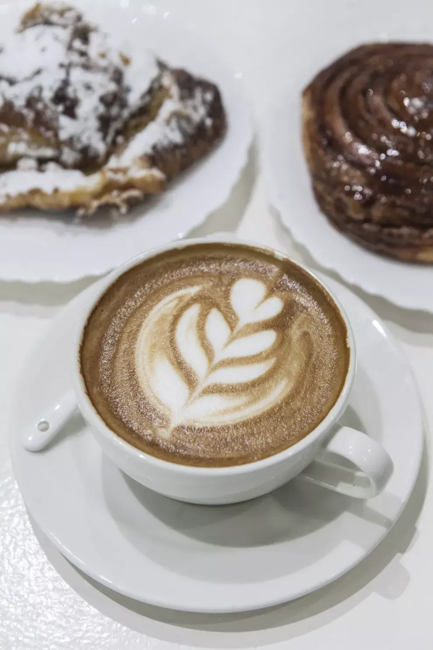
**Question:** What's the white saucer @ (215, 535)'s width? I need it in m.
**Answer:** Maybe 0.143 metres.

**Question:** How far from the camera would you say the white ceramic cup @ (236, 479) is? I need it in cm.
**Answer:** Roughly 28.2 centimetres.

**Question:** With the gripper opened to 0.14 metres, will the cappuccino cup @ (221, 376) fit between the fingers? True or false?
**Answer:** True

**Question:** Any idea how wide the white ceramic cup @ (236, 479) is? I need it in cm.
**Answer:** Just about 9.0 centimetres.

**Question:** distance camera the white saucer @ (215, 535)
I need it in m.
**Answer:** 0.307 metres, roughly.

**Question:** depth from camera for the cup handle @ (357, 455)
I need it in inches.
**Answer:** About 11.2 inches.

